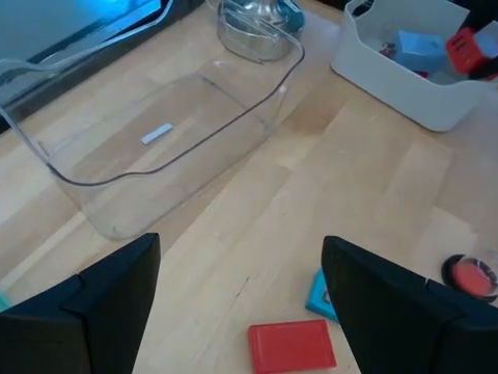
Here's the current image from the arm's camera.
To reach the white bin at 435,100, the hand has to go right.
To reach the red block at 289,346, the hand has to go right.
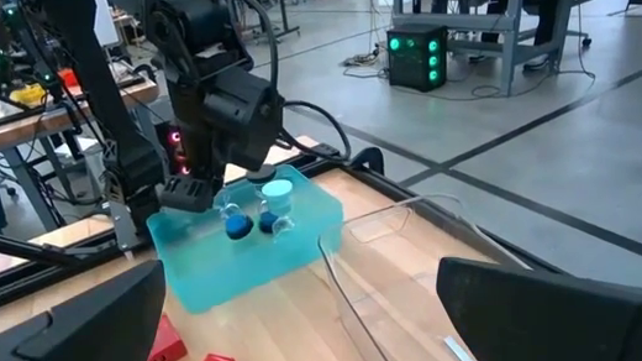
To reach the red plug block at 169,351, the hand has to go left.
